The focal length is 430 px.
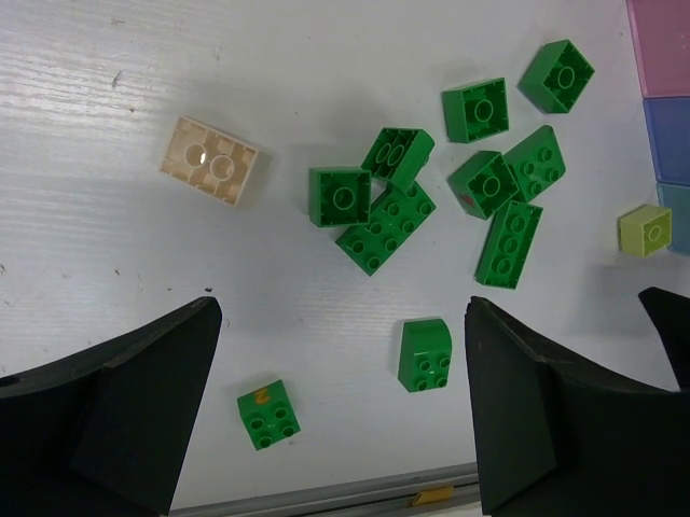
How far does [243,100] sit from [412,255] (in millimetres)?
146

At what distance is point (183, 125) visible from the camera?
21.1 cm

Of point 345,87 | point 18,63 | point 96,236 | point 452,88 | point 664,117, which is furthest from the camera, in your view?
point 664,117

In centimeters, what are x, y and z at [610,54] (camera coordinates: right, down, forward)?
(18.9, -14.8, 29.8)

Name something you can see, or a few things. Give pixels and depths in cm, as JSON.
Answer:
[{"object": "cream brick", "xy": [209, 163], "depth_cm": 21.1}, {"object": "green legos", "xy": [387, 217], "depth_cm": 26.6}]

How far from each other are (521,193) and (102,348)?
26.8cm

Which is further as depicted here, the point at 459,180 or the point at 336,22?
the point at 459,180

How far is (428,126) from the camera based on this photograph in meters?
0.267

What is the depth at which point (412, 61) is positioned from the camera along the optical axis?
0.251 metres

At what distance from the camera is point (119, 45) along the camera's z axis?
20.0cm

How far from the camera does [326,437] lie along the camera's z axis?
31.4 cm

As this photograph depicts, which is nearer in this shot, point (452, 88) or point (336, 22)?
point (336, 22)

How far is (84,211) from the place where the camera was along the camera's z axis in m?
0.216

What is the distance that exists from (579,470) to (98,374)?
88 mm

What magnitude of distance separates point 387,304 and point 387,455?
134 mm

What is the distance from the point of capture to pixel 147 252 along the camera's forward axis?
0.232 meters

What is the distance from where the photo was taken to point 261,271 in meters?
0.258

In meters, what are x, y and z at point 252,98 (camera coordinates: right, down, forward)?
(-0.050, -0.088, 0.227)
